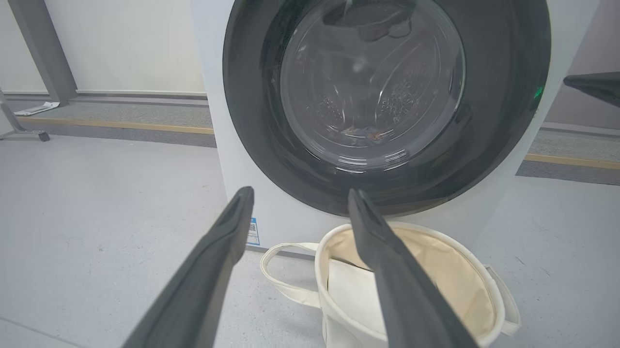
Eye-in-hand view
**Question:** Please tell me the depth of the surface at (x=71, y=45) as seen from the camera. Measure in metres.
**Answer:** 1.502m

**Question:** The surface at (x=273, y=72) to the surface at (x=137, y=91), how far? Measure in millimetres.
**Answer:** 1686mm

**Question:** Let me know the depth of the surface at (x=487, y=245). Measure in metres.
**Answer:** 0.741m

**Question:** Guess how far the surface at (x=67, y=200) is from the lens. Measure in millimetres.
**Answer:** 957mm

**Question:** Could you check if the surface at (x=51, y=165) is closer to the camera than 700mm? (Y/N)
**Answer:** N

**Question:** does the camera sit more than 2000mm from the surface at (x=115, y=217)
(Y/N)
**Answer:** N

